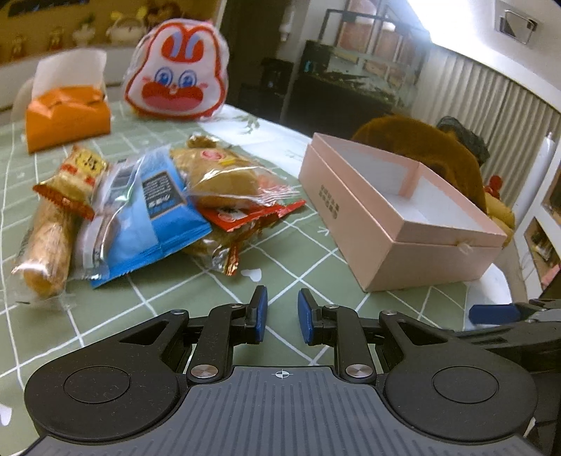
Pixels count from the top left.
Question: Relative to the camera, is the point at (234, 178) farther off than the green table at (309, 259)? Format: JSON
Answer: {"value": false}

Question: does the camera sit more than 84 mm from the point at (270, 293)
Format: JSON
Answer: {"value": true}

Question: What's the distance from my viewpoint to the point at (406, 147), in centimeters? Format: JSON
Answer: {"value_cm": 66.0}

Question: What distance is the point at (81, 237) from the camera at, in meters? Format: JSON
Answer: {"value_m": 0.136}

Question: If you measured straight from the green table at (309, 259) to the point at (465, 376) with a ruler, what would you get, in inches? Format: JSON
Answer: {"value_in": 6.4}

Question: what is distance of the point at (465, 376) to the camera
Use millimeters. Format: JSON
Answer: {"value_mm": 50}

